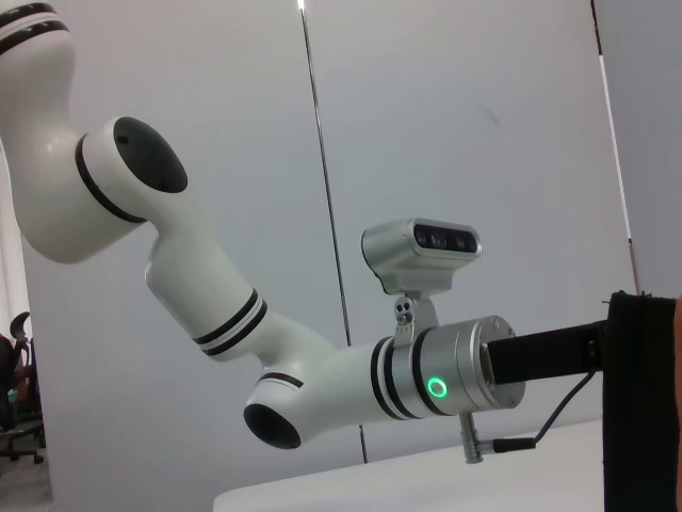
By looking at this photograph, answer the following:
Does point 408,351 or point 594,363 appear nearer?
point 594,363

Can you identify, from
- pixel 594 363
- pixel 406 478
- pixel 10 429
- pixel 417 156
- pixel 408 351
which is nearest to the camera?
pixel 594 363

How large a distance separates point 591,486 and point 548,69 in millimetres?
546

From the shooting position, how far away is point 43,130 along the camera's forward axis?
1.458 feet

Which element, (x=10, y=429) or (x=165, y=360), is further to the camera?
(x=10, y=429)

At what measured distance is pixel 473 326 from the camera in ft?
1.442

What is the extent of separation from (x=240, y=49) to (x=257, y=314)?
1.533 ft

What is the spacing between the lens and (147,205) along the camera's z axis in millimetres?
457

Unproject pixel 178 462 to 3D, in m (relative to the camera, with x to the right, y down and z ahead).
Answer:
(-0.216, 0.261, 0.829)

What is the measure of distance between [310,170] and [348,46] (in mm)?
172

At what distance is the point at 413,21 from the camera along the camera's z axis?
0.875 metres

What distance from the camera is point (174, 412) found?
83.0 cm

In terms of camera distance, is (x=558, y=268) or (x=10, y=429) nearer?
(x=558, y=268)

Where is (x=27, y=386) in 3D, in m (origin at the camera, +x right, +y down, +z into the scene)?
(-2.133, 0.857, 4.330)

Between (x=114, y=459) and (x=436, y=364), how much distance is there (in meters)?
0.547

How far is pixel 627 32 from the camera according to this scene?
2.815ft

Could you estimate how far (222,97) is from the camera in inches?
33.20

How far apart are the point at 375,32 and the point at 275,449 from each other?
567 millimetres

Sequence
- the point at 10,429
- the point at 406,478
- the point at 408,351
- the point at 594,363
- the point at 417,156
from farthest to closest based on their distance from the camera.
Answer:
the point at 10,429, the point at 417,156, the point at 406,478, the point at 408,351, the point at 594,363

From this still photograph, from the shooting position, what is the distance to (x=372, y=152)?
865 mm

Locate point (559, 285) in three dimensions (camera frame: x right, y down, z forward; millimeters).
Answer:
(293, 38, 897)

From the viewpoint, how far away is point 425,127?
87.5 centimetres

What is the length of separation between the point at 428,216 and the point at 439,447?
312 millimetres
